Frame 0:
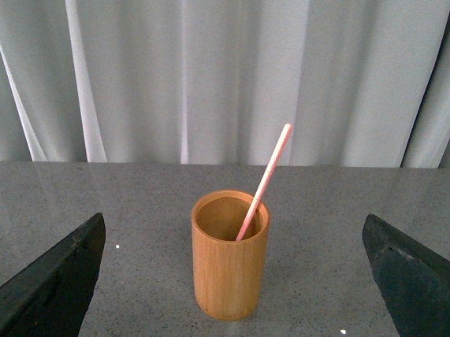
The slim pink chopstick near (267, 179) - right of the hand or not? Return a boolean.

true

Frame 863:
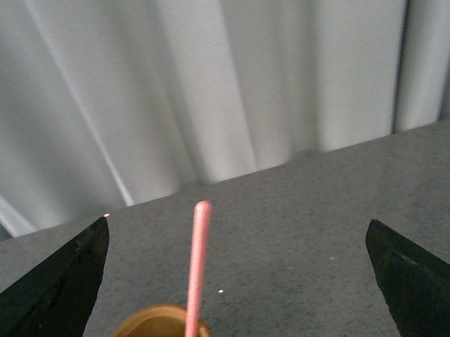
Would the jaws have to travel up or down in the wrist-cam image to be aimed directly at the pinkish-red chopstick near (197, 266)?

down

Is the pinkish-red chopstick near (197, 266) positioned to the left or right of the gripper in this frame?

left

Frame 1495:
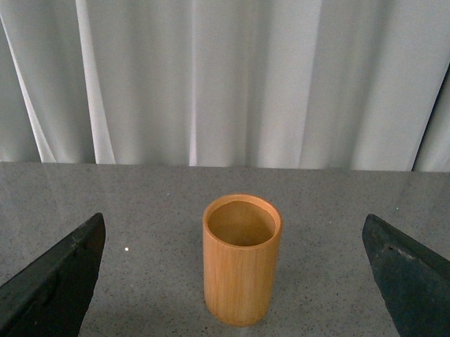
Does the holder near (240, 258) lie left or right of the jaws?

right

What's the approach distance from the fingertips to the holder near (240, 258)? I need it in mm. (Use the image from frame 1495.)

133 mm

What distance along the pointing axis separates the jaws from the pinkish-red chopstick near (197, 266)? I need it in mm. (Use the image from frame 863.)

42 mm

